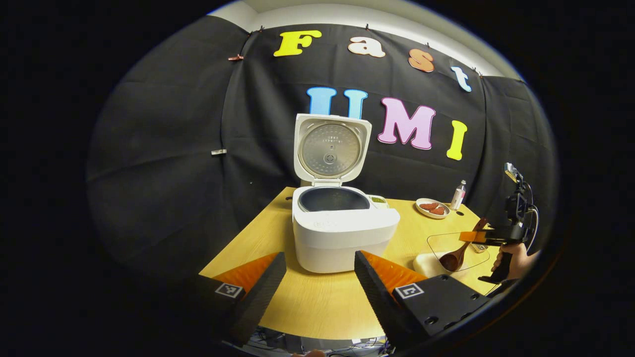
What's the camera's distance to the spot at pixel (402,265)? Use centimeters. 34.6 centimeters
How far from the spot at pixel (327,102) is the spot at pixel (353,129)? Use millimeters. 447 millimeters
